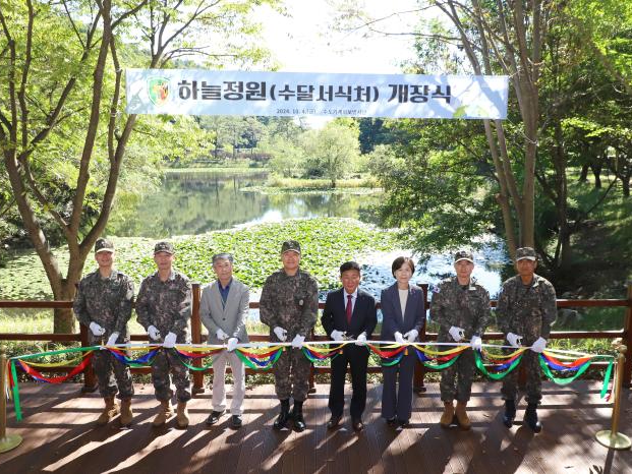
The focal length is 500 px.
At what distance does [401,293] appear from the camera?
4247mm

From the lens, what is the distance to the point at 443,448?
400cm

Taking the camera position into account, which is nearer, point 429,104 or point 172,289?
point 172,289

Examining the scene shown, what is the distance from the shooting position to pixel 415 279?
1540 centimetres

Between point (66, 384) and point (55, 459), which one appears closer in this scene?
point (55, 459)

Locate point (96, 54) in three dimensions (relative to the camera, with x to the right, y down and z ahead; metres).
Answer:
(-3.16, -2.62, 7.09)

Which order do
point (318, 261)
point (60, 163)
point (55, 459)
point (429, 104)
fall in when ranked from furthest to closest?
point (318, 261), point (60, 163), point (429, 104), point (55, 459)

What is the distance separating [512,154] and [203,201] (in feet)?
82.0

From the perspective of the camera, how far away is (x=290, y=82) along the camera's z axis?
4.79 metres

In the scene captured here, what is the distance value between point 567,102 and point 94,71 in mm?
9903

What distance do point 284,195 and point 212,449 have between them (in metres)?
33.6

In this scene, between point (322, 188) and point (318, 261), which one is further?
point (322, 188)

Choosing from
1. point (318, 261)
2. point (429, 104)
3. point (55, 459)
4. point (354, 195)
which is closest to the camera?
point (55, 459)

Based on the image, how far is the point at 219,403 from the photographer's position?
14.4 feet

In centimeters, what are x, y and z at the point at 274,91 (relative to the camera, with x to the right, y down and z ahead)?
(-40, -141, 481)

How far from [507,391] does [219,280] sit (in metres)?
2.66

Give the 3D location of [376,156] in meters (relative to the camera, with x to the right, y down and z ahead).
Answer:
(2.81, -3.80, 23.38)

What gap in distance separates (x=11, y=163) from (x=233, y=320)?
14.4 feet

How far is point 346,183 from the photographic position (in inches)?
1609

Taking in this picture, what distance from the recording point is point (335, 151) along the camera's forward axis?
130 feet

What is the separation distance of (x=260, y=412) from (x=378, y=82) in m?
3.33

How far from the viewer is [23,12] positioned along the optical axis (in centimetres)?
671

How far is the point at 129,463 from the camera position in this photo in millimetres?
3729
